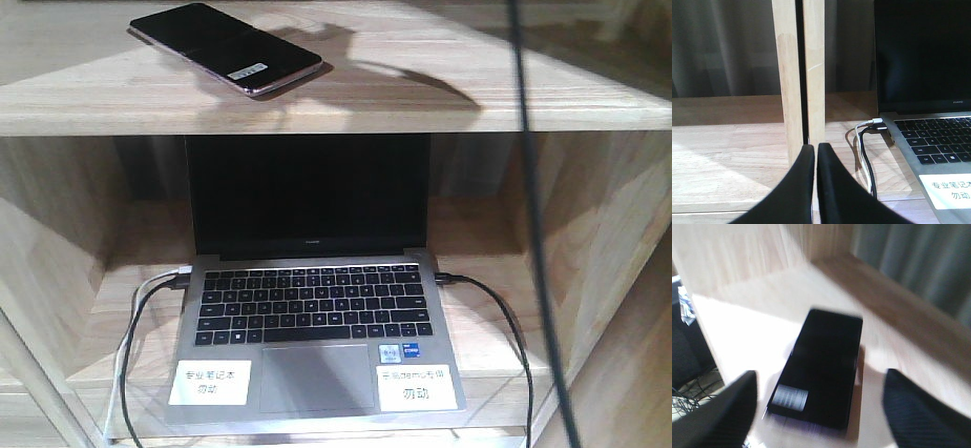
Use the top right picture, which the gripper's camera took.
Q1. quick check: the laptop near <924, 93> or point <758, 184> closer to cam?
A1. point <758, 184>

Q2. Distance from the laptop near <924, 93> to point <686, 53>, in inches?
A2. 22.7

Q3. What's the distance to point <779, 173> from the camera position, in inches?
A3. 12.8

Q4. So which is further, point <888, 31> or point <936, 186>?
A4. point <888, 31>

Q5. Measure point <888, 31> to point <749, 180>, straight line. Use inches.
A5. 13.6

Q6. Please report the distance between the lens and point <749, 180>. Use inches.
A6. 12.4

